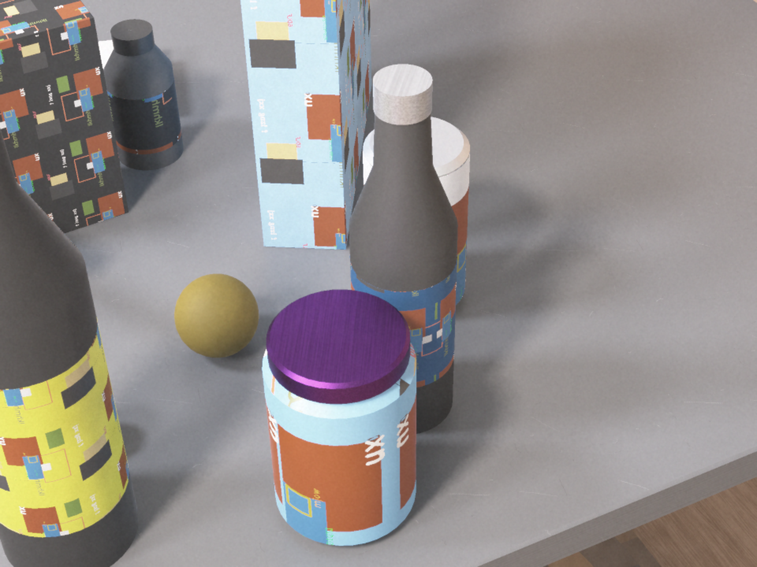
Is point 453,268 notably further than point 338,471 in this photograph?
Yes

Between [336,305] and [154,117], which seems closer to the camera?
[336,305]

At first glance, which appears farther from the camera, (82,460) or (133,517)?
(133,517)

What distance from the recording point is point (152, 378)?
2.735 ft

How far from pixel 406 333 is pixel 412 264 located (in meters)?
0.047

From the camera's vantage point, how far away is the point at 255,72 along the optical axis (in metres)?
0.835

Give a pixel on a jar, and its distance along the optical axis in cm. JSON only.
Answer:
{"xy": [341, 416], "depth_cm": 65.9}

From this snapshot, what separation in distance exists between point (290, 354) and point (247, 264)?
260 mm

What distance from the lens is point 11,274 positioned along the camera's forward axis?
0.589 metres

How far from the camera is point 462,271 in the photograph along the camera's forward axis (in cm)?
86.3

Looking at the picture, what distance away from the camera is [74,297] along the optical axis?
613 mm

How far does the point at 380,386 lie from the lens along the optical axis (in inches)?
25.89

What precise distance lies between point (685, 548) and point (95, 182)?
97.0 centimetres

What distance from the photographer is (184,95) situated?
3.538 ft

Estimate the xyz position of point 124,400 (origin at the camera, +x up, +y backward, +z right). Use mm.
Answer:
(-73, -820, -158)

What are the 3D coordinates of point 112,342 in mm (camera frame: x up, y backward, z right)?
(-38, -859, -173)

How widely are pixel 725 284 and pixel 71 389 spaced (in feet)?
1.520

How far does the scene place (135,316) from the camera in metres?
0.878
